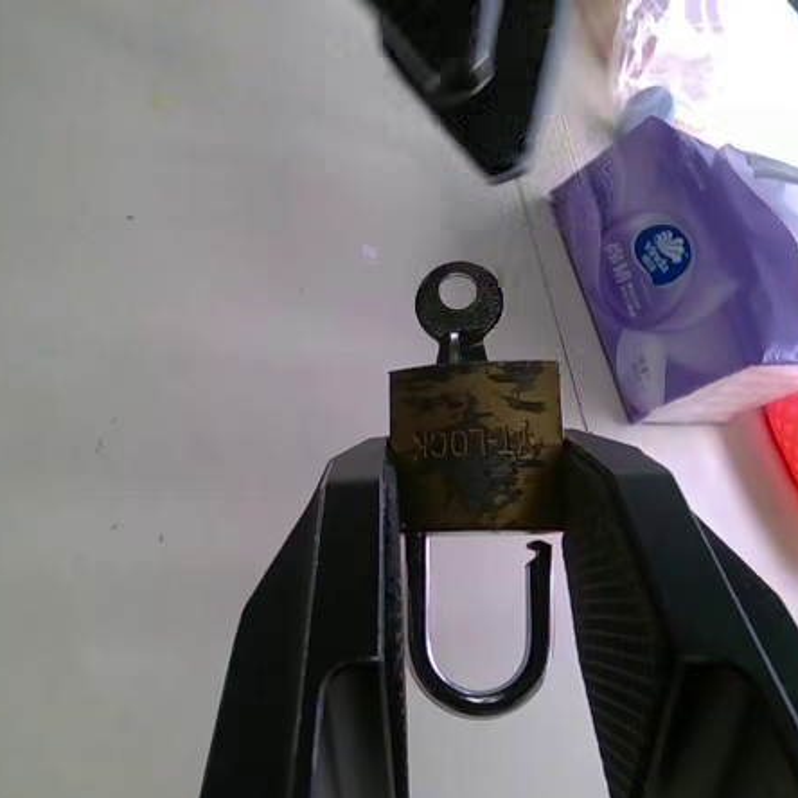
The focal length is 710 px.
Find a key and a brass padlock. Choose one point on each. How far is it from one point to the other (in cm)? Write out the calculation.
Key: pixel (455, 306), depth ≈ 11.1 cm
Brass padlock: pixel (473, 450), depth ≈ 9.2 cm
Offset across the image ≈ 2.2 cm
Depth offset = 11.1 - 9.2 = 1.9 cm
Total distance = √(offset across the image² + depth offset²) = √(2.2² + 1.9²) = 2.9 cm
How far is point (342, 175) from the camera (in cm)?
24.9
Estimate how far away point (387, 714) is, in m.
0.063
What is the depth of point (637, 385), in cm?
29.0
